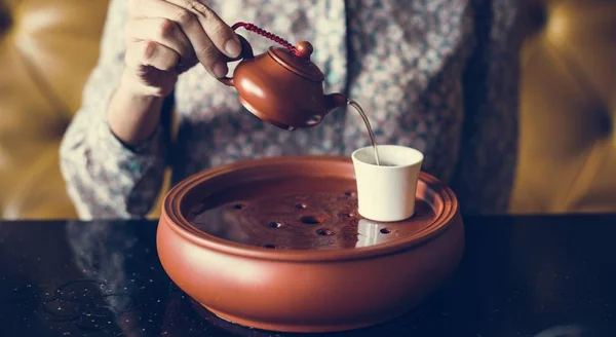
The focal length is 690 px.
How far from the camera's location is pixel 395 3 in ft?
3.04

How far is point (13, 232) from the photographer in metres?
0.76

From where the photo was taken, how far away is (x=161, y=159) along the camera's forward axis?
0.92 m

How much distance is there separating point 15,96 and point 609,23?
1046 mm

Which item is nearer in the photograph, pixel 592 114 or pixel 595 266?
pixel 595 266

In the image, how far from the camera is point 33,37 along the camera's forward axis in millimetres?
1181

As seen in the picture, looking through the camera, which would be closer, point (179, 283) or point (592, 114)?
point (179, 283)

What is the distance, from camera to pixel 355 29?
0.91m

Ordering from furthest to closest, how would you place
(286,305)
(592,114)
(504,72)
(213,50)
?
1. (592,114)
2. (504,72)
3. (213,50)
4. (286,305)

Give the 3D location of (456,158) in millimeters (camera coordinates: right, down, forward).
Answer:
(217, -14, 1002)

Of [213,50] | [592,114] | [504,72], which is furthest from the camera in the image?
[592,114]

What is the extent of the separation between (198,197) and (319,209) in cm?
12

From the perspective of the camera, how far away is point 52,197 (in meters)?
1.23

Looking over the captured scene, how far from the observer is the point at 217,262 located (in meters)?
0.52

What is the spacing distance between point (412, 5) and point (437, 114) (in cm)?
15

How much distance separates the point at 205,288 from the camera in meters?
0.53

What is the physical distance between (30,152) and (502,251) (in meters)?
0.87

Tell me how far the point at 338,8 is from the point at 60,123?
61 centimetres

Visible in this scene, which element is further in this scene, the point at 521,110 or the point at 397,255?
the point at 521,110

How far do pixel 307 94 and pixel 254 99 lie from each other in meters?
0.05

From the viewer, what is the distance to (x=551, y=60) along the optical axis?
123cm

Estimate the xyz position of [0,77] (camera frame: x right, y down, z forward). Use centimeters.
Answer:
(-53, -16, 118)

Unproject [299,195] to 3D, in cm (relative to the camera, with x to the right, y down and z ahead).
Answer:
(-1, 3, 69)
